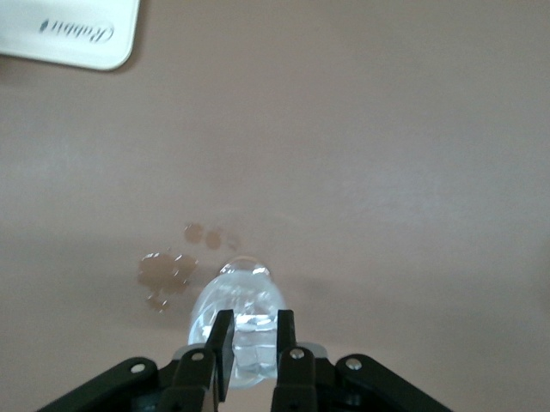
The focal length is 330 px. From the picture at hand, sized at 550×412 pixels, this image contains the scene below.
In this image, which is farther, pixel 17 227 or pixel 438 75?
pixel 438 75

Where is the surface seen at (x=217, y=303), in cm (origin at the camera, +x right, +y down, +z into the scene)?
(-3.7, 5.9, 20.5)

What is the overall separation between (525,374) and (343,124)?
0.41 m

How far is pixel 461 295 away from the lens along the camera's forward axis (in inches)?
17.09

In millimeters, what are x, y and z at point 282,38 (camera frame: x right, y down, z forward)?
(7, -218, 426)

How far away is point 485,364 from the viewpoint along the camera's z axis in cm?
43.4

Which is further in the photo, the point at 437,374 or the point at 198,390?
the point at 437,374

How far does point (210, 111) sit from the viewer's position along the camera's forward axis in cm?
41.9

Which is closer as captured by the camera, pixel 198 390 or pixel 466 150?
pixel 198 390

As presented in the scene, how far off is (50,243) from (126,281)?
0.10 meters

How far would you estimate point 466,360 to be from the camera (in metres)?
0.43

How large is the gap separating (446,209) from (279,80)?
27.5 cm

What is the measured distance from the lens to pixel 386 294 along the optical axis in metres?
0.43

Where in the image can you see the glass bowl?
[236, 322]

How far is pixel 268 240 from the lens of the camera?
0.42m

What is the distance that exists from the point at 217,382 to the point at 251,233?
0.984ft

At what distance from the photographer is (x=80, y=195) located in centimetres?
40.9

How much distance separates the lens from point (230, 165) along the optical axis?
1.377 feet
